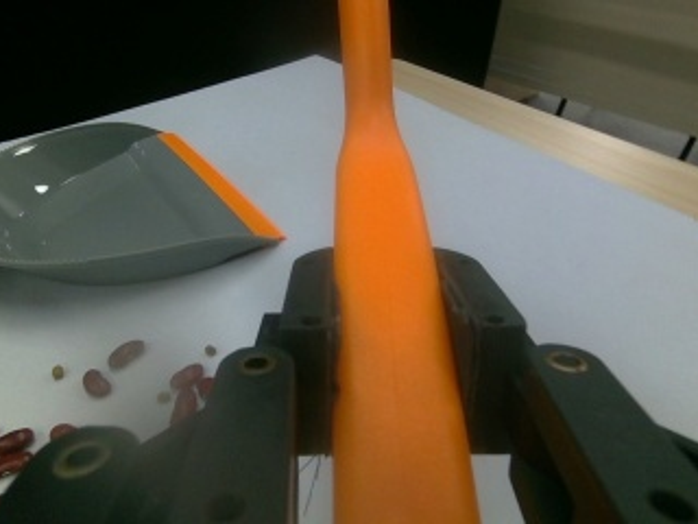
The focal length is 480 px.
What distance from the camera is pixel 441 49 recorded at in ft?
3.569

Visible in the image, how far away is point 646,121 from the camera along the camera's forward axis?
3.951 feet

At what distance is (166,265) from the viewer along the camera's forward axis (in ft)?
0.776

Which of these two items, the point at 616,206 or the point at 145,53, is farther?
the point at 145,53

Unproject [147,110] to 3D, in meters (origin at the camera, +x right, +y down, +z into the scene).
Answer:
(-0.183, -0.138, 0.425)

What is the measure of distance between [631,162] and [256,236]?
0.923ft

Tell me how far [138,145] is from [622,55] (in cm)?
124.8

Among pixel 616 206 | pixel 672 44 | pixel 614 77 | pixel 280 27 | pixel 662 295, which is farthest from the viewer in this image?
pixel 614 77

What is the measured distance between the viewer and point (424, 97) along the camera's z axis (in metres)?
0.458

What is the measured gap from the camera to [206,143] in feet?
1.209

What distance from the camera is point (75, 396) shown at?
193mm

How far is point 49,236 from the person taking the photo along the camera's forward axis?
0.278 metres

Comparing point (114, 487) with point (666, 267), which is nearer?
point (114, 487)

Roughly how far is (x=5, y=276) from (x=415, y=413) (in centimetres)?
27.0

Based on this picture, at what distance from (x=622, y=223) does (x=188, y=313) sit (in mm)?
237

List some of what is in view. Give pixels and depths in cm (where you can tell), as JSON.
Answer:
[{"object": "dustpan", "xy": [86, 215], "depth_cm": 29.3}, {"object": "brush handle", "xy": [380, 219]}]

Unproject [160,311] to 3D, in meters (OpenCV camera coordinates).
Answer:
(-0.092, 0.024, 0.229)

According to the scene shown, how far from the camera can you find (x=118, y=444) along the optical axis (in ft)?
0.192
